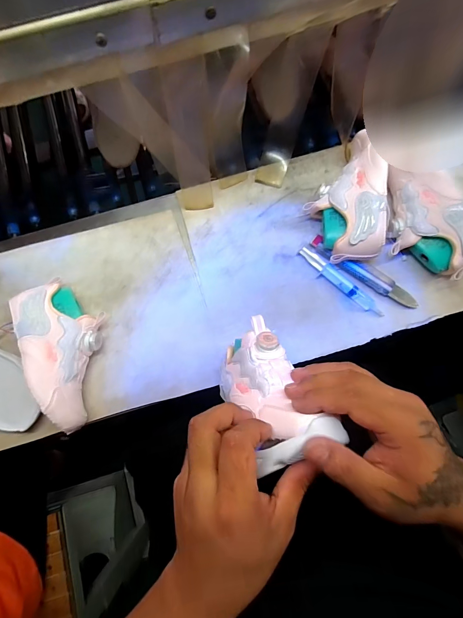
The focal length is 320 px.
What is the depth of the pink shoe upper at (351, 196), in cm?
44.1
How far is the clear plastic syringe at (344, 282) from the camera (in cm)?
44.6
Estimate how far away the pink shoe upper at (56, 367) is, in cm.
41.0
